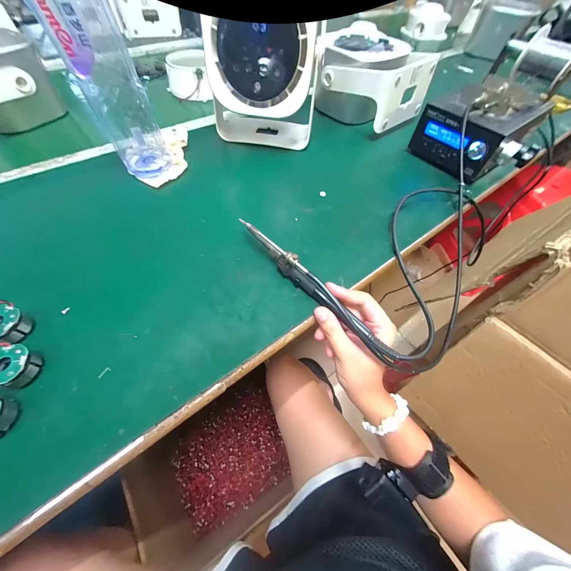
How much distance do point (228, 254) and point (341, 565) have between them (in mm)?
357

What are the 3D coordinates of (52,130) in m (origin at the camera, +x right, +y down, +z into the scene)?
(-0.441, -0.293, 0.471)

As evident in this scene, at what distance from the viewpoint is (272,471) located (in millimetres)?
698

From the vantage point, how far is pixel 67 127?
485 millimetres

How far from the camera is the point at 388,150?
1.423 feet

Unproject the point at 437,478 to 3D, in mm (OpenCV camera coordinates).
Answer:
(150, 190, 245)

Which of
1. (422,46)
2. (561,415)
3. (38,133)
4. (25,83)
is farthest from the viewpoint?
(422,46)

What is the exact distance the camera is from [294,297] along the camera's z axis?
0.839ft

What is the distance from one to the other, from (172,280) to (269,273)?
105mm

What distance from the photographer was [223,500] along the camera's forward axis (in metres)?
0.675

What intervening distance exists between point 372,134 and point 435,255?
1109 mm

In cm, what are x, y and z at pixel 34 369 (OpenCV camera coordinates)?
(-20.3, 6.8, 20.1)

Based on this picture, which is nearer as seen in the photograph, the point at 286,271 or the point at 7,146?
the point at 286,271

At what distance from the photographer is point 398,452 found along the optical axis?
252 millimetres

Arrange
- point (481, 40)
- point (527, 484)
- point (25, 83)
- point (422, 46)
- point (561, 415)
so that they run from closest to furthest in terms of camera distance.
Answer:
point (561, 415) → point (527, 484) → point (25, 83) → point (481, 40) → point (422, 46)

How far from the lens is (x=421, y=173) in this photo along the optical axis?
1.298 ft

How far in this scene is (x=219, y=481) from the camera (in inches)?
27.06

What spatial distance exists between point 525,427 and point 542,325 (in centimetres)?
14.4

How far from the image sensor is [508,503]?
13.49 inches

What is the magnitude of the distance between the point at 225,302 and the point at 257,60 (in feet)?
1.031

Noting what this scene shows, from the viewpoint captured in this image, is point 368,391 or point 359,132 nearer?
point 368,391

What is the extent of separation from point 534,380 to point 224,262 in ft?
1.238
